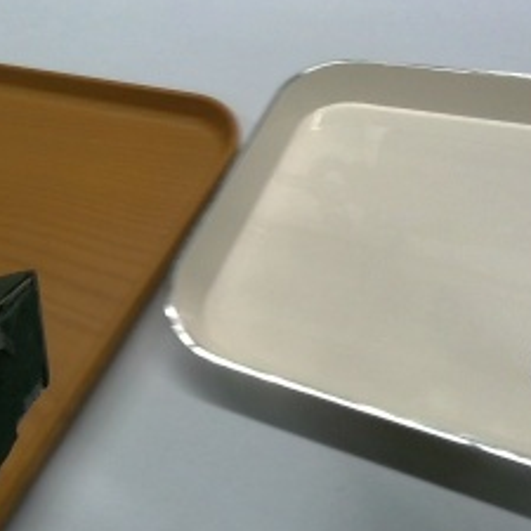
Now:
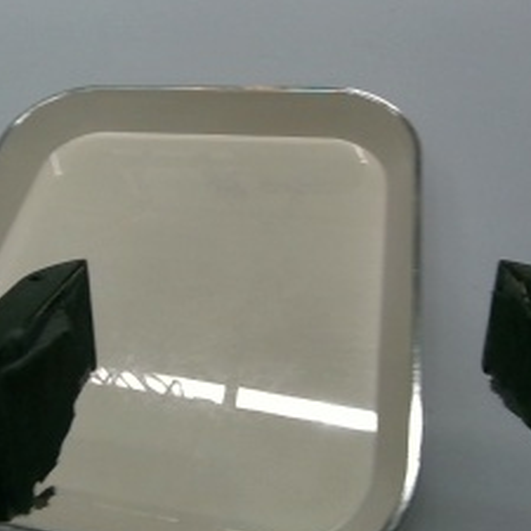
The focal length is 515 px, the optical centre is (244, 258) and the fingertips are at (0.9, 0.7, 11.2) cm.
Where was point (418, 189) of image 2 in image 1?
out of view
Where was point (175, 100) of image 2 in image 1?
[439, 79]
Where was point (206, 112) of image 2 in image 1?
[465, 94]
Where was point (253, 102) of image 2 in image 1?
[512, 89]
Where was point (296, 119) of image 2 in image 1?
out of view
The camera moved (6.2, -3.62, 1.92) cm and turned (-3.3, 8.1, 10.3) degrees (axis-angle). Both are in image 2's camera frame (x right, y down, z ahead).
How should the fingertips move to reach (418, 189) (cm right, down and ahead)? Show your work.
In image 1: out of view, so can't triangulate
Depth by eye: about 15.6 cm
Right of the camera = (x - centre x) * depth / focal length = (418 - 244) * 15.6 / 515 = 5.3 cm
Down from the camera = (y - centre y) * depth / focal length = (189 - 258) * 15.6 / 515 = -2.1 cm
From the fingertips = (right, down, depth) - fingertips = (5.3, -2.1, 15.6) - (0.9, 0.7, 11.2) = (4.4, -2.8, 4.4) cm
Would the fingertips close on that exact spot? no
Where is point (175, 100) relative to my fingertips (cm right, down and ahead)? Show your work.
In image 1: (439, 79)
Lens distortion: small
Without the rotation = (439, 79) rotated by (3.3, -8.1, -10.3) degrees = (327, 27)
Parallax in x = 327 - 175 = 152 px
Pixels from centre = 327 - 244 = 83 px
Depth = (focal length * move right - pixels from centre * move ahead) / parallax = (515 * 6.2 - 83 * 1.92) / 152 = (3193 - 159.36) / 152 = 3033.64 / 152 = 20.0 cm
Right of the camera = (x - centre x) * depth / focal length = (175 - 244) * 20.0 / 515 = -2.7 cm
Down from the camera = (y - centre y) * depth / focal length = (100 - 258) * 20.0 / 515 = -6.1 cm
From the fingertips = (right, down, depth) - fingertips = (-2.7, -6.1, 20.0) - (0.9, 0.7, 11.2) = (-3.6, -6.8, 8.8) cm
Would the fingertips close on that exact spot? no
